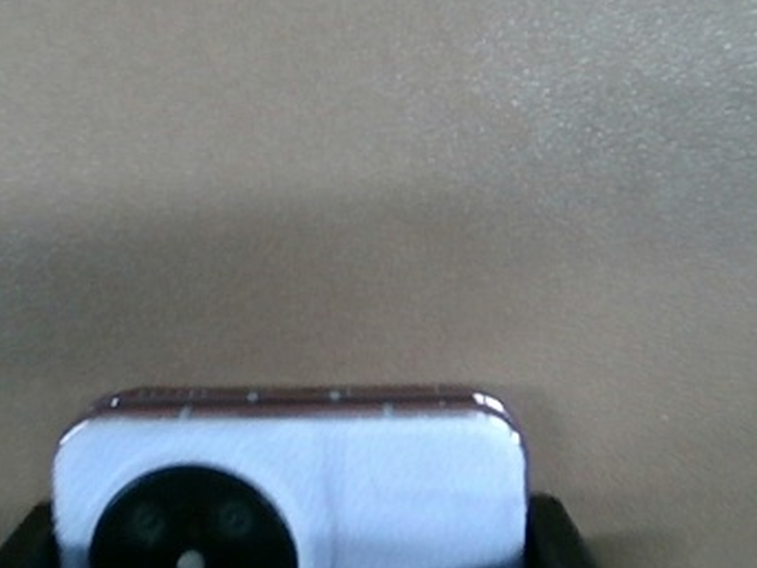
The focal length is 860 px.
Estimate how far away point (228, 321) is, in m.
0.14
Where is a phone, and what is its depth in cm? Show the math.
Pixel: (294, 560)
Endpoints: (60, 561), (524, 561)
Size in pixels = 524 - 60 = 464 px
Real size ~ 6.9 cm
Depth = focal length * real size / size in pixels = 860 * 6.9 / 464 = 12.8 cm
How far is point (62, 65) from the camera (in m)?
0.14
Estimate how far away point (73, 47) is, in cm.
13.9
